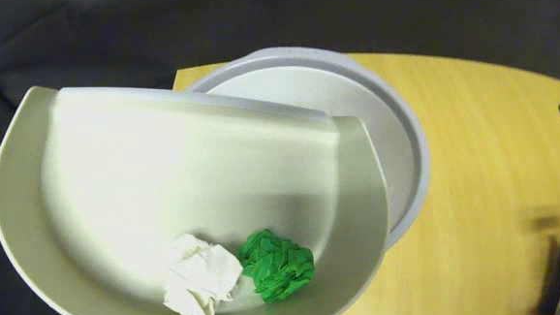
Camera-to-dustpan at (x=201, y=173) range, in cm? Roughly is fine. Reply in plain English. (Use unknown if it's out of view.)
Approximately 16 centimetres.

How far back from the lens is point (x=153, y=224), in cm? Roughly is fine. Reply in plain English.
Depth: 14 centimetres.

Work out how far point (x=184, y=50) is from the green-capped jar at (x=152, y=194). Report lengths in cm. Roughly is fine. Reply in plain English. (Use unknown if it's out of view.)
unknown

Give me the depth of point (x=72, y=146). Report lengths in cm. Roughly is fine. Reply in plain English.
Roughly 14 centimetres from the viewpoint.

